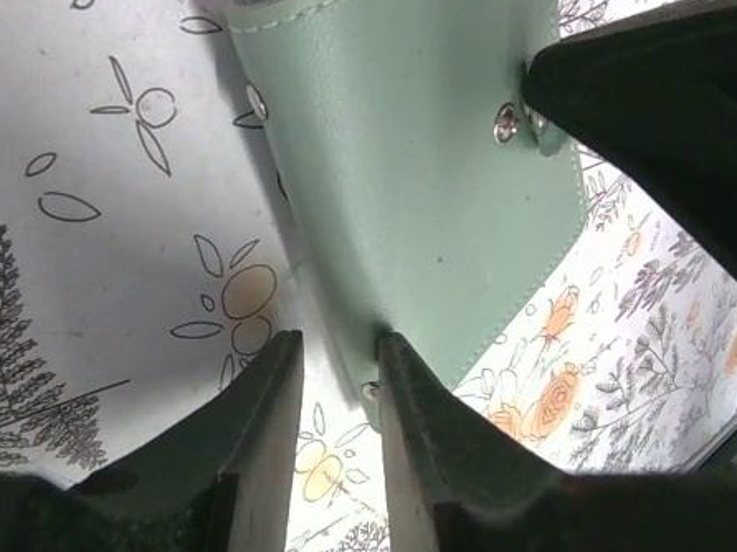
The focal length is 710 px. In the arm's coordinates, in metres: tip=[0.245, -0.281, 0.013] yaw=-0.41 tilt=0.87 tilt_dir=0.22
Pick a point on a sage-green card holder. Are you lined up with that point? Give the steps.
Sage-green card holder: pixel (389, 38)
Where the gripper would land if lowered vertically: (340, 343)
Offset right in the picture ≈ 0.002 m
Offset up in the picture ≈ 0.062 m
Picture right, in the arm's axes = (cos(yaw), sin(yaw)) = (cos(-0.41), sin(-0.41)) = (0.917, -0.399)
Picture up, in the arm's axes = (-sin(yaw), cos(yaw)) = (0.399, 0.917)
Move = offset right * picture right + offset up * picture up = 0.002 * (0.917, -0.399) + 0.062 * (0.399, 0.917) = (0.027, 0.056) m
Goal = tip + move = (0.245, -0.281) + (0.027, 0.056) = (0.272, -0.225) m
Length of the move = sqrt(0.027^2 + 0.056^2) = 0.062 m
Lined up (within 0.02 m)? 0.062 >= 0.02, so no
